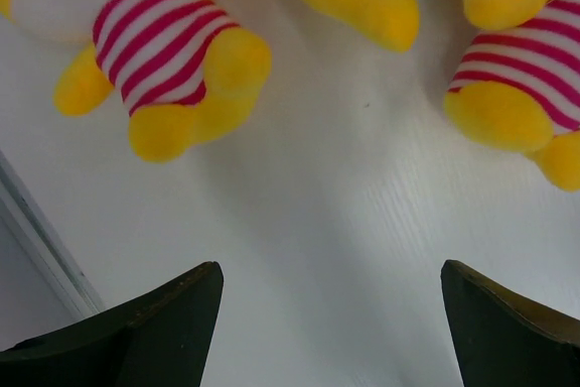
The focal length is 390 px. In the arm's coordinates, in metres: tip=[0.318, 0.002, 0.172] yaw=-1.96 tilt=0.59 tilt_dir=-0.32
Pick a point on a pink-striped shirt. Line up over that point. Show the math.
Pink-striped shirt: pixel (556, 56)
Going straight down, the gripper lands at: (340, 190)
Error right in the image ≈ 0.111 m
Error up in the image ≈ 0.085 m
Image right, in the arm's axes = (cos(yaw), sin(yaw)) = (cos(-1.96), sin(-1.96)) = (-0.379, -0.925)
Image up, in the arm's axes = (-sin(yaw), cos(yaw)) = (0.925, -0.379)
Move = error right * image right + error up * image up = 0.111 * (-0.379, -0.925) + 0.085 * (0.925, -0.379) = (0.037, -0.135) m
Goal = tip + move = (0.318, 0.002) + (0.037, -0.135) = (0.355, -0.133) m
Distance to move = sqrt(0.037^2 + (-0.135)^2) = 0.140 m
Lined up already (within 0.02 m)? 0.140 >= 0.02, so no
